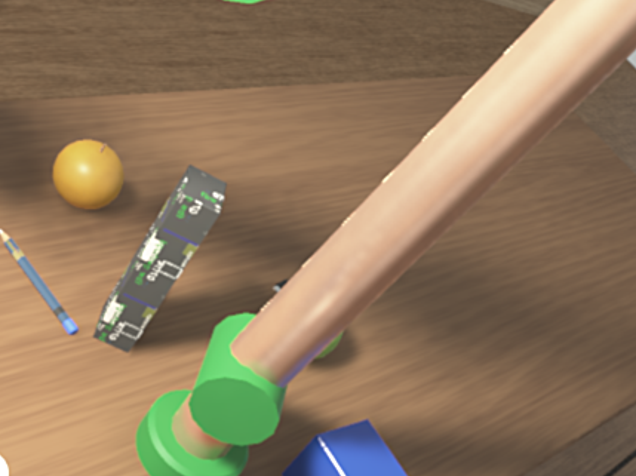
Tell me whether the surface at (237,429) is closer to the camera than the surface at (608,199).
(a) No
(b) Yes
b
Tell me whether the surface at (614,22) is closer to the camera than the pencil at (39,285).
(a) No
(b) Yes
b
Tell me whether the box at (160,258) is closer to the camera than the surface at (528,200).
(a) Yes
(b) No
a
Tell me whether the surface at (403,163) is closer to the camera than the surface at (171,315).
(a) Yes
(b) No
a
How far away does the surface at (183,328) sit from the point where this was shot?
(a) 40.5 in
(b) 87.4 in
a
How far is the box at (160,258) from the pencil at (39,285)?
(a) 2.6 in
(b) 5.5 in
b
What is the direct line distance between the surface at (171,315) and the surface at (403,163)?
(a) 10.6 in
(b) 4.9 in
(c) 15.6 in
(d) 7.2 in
c
